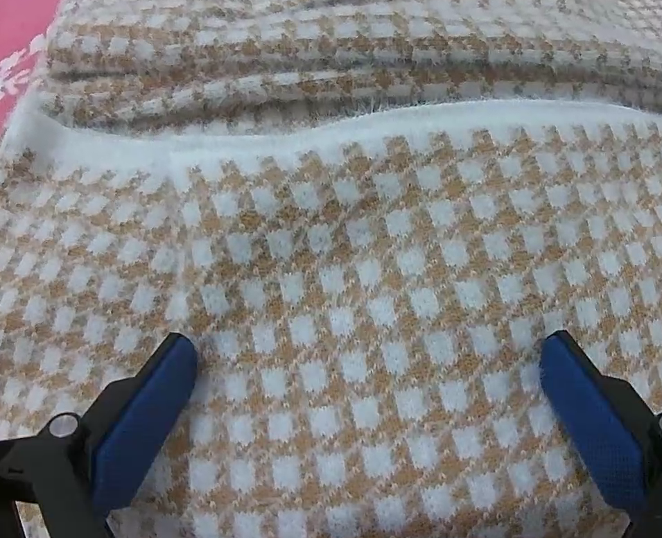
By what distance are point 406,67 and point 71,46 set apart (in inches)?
5.41

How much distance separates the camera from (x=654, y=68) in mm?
132

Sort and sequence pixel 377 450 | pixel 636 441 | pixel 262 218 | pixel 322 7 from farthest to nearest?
pixel 322 7, pixel 262 218, pixel 377 450, pixel 636 441

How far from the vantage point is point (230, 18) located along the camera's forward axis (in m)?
0.147

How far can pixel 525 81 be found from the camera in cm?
14.2

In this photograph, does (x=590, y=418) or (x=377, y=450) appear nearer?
(x=590, y=418)

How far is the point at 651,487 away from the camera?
2.06 inches

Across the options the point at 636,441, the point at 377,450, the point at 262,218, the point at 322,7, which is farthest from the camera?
the point at 322,7

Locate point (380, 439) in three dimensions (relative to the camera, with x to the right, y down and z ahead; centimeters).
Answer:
(1.2, 4.5, 10.4)

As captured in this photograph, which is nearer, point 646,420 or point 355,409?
point 646,420

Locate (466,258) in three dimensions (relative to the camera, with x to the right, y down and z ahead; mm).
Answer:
(38, -2, 115)

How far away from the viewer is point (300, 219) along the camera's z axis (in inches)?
4.87

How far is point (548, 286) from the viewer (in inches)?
4.45

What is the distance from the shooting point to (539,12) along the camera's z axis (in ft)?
0.459

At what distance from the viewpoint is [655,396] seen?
3.87 inches

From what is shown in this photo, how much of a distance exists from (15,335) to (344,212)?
11.4 centimetres

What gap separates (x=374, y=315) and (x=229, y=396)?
4.5cm

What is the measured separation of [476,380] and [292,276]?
0.057 metres

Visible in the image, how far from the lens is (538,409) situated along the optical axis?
10.2 cm

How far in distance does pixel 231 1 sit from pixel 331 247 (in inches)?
4.79

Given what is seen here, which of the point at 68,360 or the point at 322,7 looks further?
the point at 322,7

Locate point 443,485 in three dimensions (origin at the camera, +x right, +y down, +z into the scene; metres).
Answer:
(0.027, 0.056, 0.096)

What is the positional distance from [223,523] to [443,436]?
0.203ft
